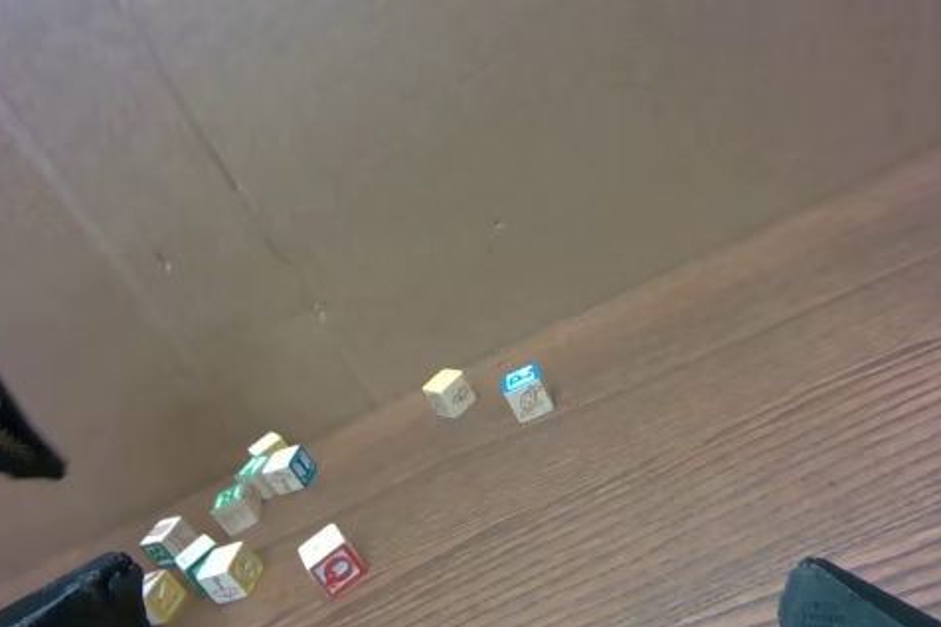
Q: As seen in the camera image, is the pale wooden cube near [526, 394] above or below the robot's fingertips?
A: Above
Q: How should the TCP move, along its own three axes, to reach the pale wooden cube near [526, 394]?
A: Right 34 mm / down 163 mm / forward 364 mm
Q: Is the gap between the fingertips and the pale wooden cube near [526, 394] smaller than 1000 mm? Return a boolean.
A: True
